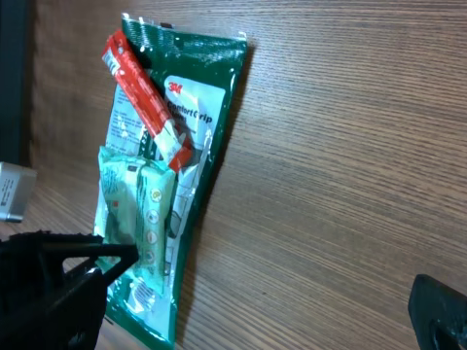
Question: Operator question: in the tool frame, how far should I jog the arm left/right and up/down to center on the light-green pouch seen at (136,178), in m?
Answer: left 0.103 and down 0.042

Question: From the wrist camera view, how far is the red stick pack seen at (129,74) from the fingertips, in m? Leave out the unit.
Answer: 0.249

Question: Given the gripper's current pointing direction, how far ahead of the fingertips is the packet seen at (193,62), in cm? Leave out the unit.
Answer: 20.6

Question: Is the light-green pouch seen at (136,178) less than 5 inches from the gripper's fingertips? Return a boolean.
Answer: false

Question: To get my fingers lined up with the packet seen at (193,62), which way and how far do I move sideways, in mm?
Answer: left 55

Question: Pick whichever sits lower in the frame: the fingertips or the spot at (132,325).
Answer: the spot at (132,325)

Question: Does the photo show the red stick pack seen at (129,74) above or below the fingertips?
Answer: above

